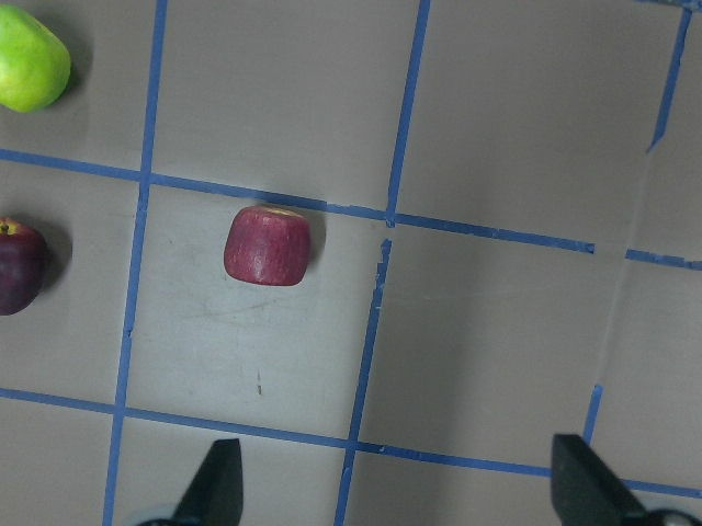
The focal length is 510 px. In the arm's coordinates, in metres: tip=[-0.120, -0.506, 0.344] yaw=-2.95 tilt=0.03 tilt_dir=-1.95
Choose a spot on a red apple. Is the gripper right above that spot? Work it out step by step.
Red apple: at (268, 246)
Where the gripper would land: (363, 292)
Offset right in the image ≈ -0.082 m
Offset up in the image ≈ 0.051 m
Image right, in the arm's axes = (cos(yaw), sin(yaw)) = (cos(-2.95), sin(-2.95)) = (-0.982, -0.190)
Image up, in the arm's axes = (-sin(yaw), cos(yaw)) = (0.190, -0.982)
Move = offset right · image right + offset up · image up = -0.082 · (-0.982, -0.190) + 0.051 · (0.190, -0.982) = (0.090, -0.035) m
Target = tip + move = (-0.120, -0.506) + (0.090, -0.035) = (-0.030, -0.541) m
Distance to move = √(0.090² + (-0.035)²) = 0.097 m
Lined up (within 0.02 m)? 0.097 ≥ 0.02, so no
